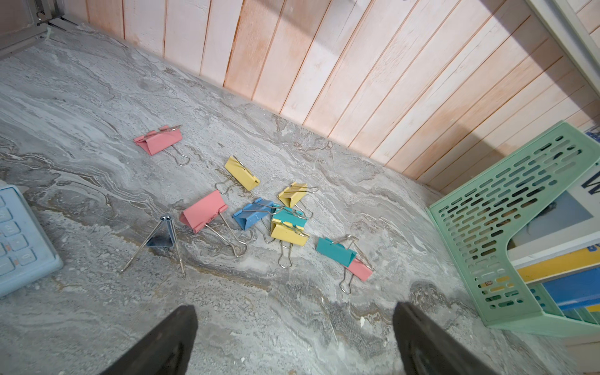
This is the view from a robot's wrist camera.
Told to pick the object farther left in the photo, which should the robot choose: the loose binder clips at (256, 216) or the dark blue clip at (158, 242)?
A: the dark blue clip
B: the loose binder clips
Answer: A
Of two statements, 'the dark blue clip at (158, 242) is left of the centre' and 'the dark blue clip at (158, 242) is right of the centre', which is true, the first or the second?
A: the first
B: the second
Answer: A
